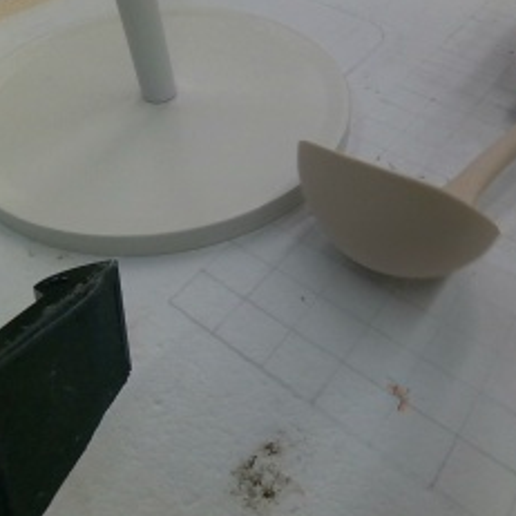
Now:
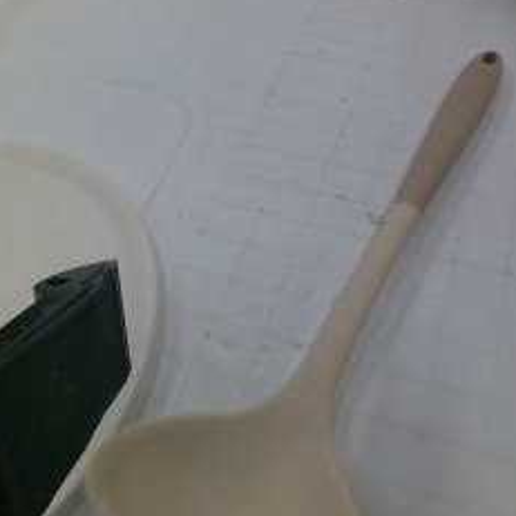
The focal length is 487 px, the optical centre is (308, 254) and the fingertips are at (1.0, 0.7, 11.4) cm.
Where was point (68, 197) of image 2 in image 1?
[292, 54]
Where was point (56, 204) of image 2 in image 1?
[283, 56]
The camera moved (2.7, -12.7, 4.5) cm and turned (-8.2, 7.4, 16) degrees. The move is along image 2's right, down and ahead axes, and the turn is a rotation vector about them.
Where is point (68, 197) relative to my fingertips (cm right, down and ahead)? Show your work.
Same point in image 1: (292, 54)
Lens distortion: small
With the camera's turn undone = (292, 54) rotated by (8.2, -7.4, -16) degrees = (155, -15)
Disparity in y = -15 − 197 = -212 px
Pixels from centre = -15 − 254 = -269 px
Depth = (focal length × move down − pixels from centre × move ahead) / disparity = (487 × (-12.7) − (-269) × 4.5) / (-212) = (-6184.9 − (-1210.5)) / (-212) = -4974.4 / (-212) = 23.5 cm
Right of the camera = (x − centre x) × depth / focal length = (68 − 308) × 23.5 / 487 = -11.6 cm
Down from the camera = (y − centre y) × depth / focal length = (197 − 254) × 23.5 / 487 = -2.8 cm
Offset = (right, down, depth) − fingertips = (-11.6, -2.8, 23.5) − (1.0, 0.7, 11.4) = (-12.6, -3.5, 12.1) cm
If I closed now, would that point be between the fingertips? no
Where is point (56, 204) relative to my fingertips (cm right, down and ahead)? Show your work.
Same point in image 1: (283, 56)
Lens distortion: small
With the camera's turn undone = (283, 56) rotated by (8.2, -7.4, -16) degrees = (146, -10)
Disparity in y = -10 − 204 = -214 px
Pixels from centre = -10 − 254 = -264 px
Depth = (focal length × move down − pixels from centre × move ahead) / disparity = (487 × (-12.7) − (-264) × 4.5) / (-214) = (-6184.9 − (-1188)) / (-214) = -4996.9 / (-214) = 23.3 cm
Right of the camera = (x − centre x) × depth / focal length = (56 − 308) × 23.3 / 487 = -12.1 cm
Down from the camera = (y − centre y) × depth / focal length = (204 − 254) × 23.3 / 487 = -2.4 cm
Offset = (right, down, depth) − fingertips = (-12.1, -2.4, 23.3) − (1.0, 0.7, 11.4) = (-13.1, -3.1, 11.9) cm
If I closed now, would that point be between the fingertips? no
